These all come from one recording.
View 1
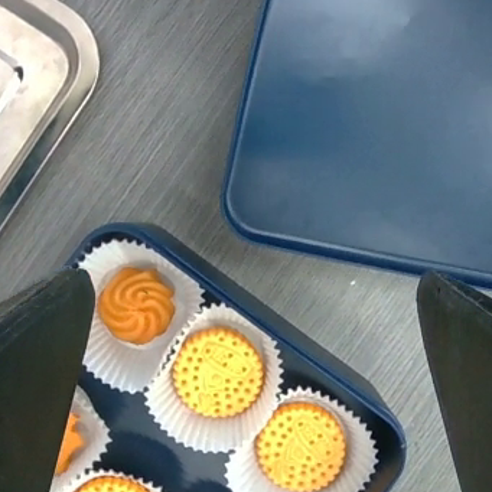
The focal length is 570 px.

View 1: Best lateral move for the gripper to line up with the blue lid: right.
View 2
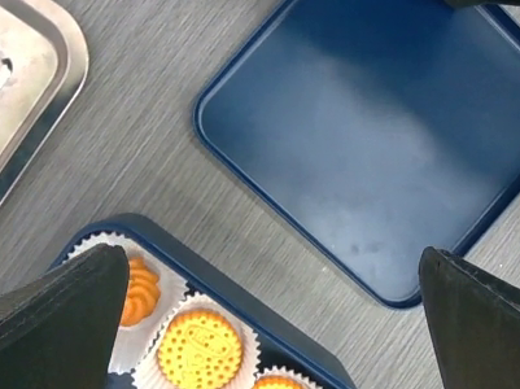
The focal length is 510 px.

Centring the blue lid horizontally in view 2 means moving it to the left.
